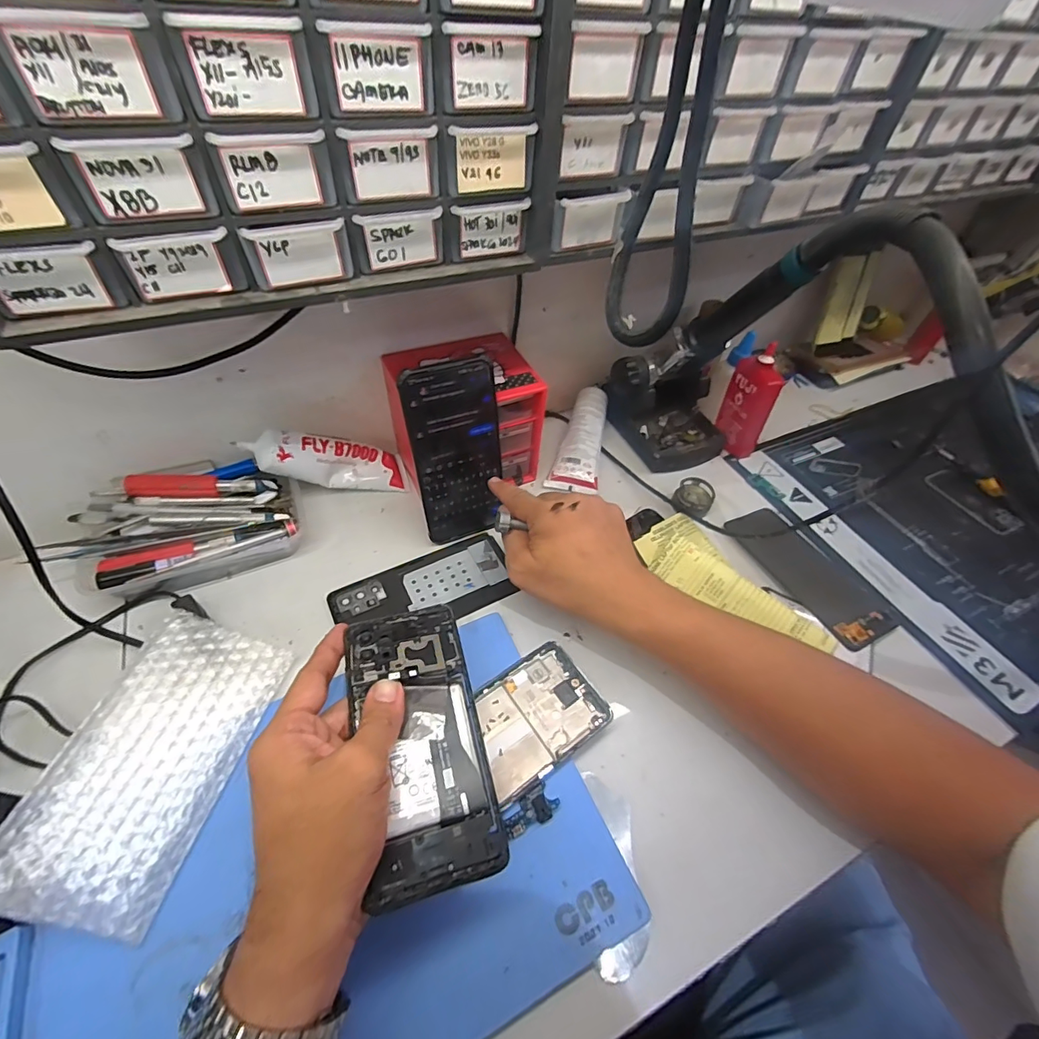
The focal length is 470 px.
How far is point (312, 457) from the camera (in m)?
0.441
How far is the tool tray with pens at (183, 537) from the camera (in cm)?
41.7
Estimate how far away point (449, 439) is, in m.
0.405
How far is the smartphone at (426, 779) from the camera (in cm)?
28.0
